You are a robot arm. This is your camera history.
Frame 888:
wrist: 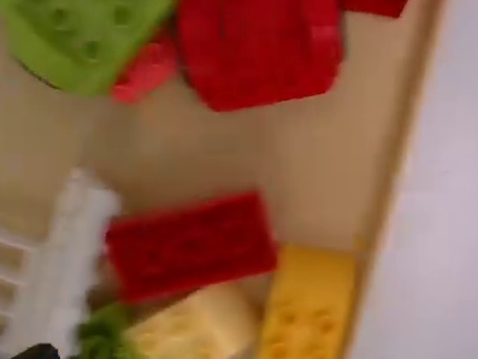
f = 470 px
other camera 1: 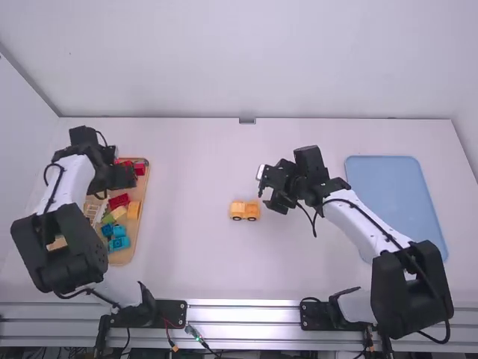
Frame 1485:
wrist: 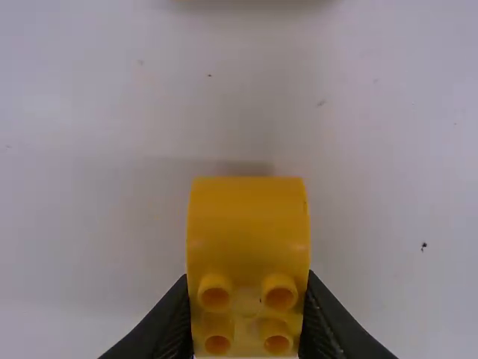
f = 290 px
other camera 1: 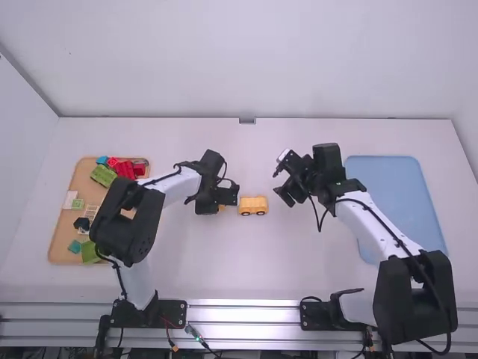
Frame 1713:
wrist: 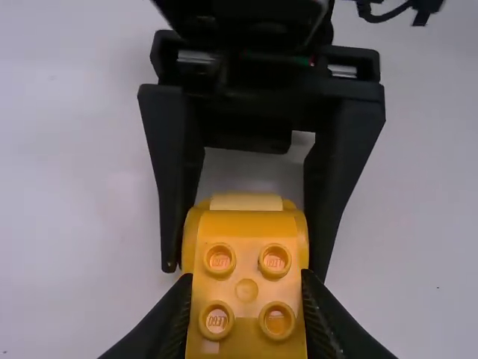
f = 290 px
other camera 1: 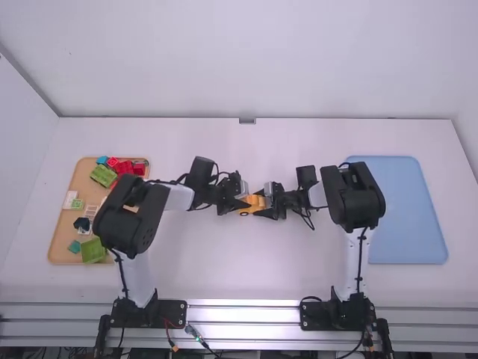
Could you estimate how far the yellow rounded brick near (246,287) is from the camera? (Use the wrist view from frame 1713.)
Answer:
Looking through the camera, the yellow rounded brick near (246,287) is about 8.3 centimeters away.
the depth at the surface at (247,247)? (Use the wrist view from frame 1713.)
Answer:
As far as I can tell, the surface at (247,247) is 8.8 centimeters from the camera.
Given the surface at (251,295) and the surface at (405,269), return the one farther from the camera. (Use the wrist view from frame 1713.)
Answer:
Comparing the surface at (405,269) and the surface at (251,295), the more distant object is the surface at (405,269).
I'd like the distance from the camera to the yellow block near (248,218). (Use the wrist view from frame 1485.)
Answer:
The camera sees the yellow block near (248,218) at a depth of 7.4 centimeters.
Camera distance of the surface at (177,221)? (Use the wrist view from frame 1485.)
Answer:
Measured from the camera, the surface at (177,221) is 10.6 centimeters away.
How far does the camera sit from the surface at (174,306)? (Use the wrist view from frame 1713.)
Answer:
As far as I can tell, the surface at (174,306) is 6.9 centimeters from the camera.
